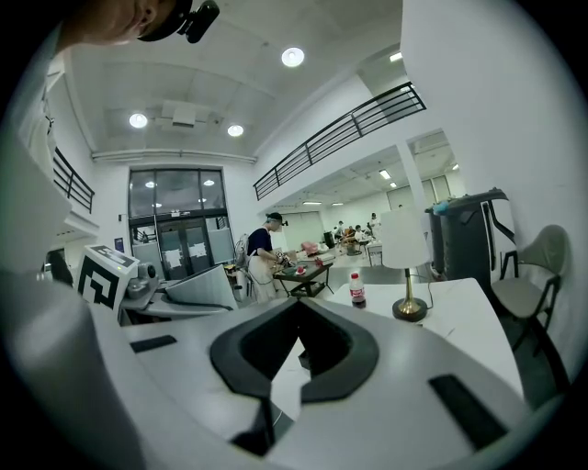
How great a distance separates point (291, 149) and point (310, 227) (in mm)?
4429

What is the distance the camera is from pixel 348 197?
613.7cm

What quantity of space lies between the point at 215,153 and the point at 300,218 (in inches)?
195.86

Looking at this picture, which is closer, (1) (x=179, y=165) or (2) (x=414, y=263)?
(2) (x=414, y=263)

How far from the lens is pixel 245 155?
5.44m

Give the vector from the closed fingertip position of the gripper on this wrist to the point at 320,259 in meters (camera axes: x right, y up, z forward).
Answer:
(0.313, -0.273, 1.664)

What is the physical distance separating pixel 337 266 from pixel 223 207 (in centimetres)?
482.1

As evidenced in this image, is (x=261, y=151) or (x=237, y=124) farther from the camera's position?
(x=261, y=151)

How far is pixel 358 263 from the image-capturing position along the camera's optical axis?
13.357 ft

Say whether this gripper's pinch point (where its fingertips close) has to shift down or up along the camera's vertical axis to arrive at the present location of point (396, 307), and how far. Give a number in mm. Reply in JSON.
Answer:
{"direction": "down", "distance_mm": 221}

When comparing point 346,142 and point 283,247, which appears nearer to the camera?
point 346,142

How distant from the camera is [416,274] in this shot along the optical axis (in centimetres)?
189.3

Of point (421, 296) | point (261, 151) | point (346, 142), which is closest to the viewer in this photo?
point (421, 296)

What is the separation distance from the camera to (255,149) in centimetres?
501.0

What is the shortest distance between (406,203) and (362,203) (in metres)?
2.21

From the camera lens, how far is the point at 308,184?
3.75 meters

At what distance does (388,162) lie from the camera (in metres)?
3.30

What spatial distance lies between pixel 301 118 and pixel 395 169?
3.42m

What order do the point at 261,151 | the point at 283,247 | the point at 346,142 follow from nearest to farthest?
the point at 346,142 < the point at 261,151 < the point at 283,247

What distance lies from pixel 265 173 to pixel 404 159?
466.8cm

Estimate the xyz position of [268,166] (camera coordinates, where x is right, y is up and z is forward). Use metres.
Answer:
(-1.073, 2.614, 5.006)

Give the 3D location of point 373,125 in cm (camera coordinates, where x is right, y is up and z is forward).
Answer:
(170.5, 242.3, 238.7)

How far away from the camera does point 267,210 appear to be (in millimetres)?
5869

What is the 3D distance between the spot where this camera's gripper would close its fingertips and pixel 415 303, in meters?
0.54

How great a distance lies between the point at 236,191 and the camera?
522.7cm

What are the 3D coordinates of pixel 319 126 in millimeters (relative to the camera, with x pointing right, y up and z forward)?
(631, 3011, 3278)

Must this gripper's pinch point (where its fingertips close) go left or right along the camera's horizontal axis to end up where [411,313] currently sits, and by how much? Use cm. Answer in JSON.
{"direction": "right", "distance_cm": 39.7}
